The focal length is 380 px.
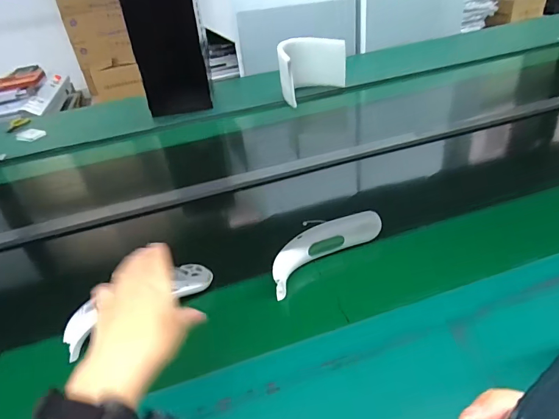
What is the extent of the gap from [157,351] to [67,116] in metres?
1.29

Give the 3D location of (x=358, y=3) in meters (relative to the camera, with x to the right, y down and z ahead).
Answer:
(0.295, -0.766, 1.430)

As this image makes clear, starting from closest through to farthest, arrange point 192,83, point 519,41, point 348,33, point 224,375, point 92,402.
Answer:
point 92,402, point 224,375, point 192,83, point 348,33, point 519,41

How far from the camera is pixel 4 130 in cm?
119.5

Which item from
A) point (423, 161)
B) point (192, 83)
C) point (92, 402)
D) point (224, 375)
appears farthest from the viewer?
point (423, 161)

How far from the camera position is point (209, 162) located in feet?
4.08

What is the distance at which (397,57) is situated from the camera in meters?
1.69

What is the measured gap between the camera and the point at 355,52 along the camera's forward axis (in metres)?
1.53

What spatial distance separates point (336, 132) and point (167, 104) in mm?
515

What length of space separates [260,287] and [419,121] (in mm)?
1598

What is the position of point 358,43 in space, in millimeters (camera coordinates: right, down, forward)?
(312, -653, 1512)

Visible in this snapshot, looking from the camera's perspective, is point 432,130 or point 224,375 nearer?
point 224,375

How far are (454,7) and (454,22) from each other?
0.06 m

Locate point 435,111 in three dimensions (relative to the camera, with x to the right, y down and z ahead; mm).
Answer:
(749, -469, 1844)

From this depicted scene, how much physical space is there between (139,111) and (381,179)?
144.8 centimetres

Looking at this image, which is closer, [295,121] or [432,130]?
[295,121]

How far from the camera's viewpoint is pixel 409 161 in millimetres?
2160

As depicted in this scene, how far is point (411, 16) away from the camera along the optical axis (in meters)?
1.65

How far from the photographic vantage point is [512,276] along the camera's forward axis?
0.44 metres

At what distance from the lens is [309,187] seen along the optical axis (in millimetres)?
1821

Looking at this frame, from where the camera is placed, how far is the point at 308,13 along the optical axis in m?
1.41

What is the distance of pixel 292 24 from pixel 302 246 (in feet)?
3.75

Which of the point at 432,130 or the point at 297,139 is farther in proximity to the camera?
the point at 432,130
